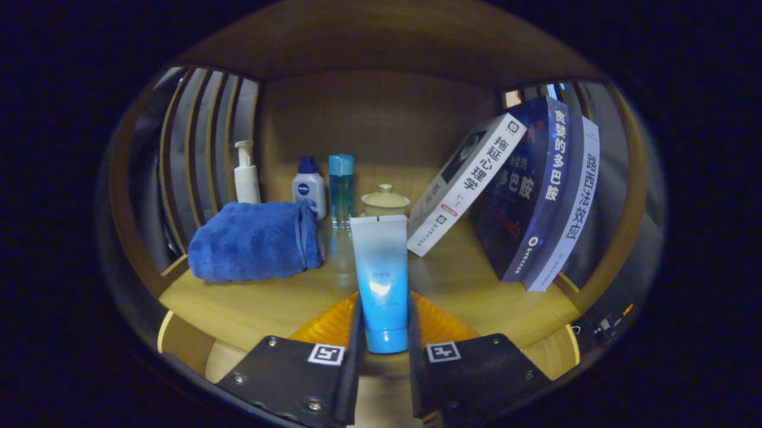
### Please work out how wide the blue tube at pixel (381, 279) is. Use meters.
0.032 meters

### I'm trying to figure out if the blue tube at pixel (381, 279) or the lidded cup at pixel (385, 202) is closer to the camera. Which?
the blue tube

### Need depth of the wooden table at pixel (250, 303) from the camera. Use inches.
5.9 inches

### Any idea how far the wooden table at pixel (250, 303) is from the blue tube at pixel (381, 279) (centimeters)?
15.4 centimeters

